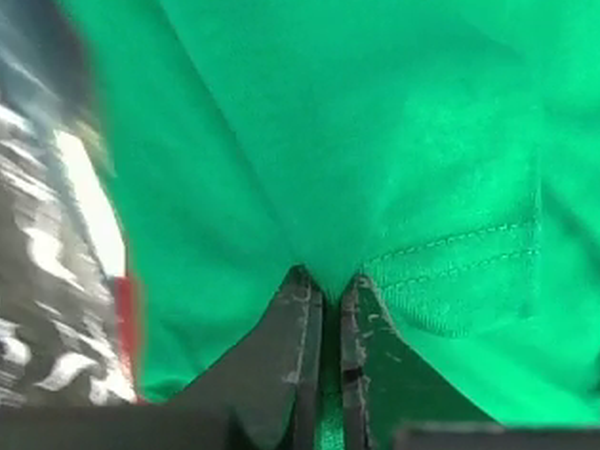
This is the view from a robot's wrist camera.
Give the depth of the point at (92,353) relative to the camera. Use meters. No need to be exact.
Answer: 0.32
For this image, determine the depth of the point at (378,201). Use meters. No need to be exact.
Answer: 0.17
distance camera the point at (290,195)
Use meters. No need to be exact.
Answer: 0.17
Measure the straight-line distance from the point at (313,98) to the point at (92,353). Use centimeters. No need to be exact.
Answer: 19
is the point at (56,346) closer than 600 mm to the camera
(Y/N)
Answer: Y
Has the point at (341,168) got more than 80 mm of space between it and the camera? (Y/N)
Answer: Y
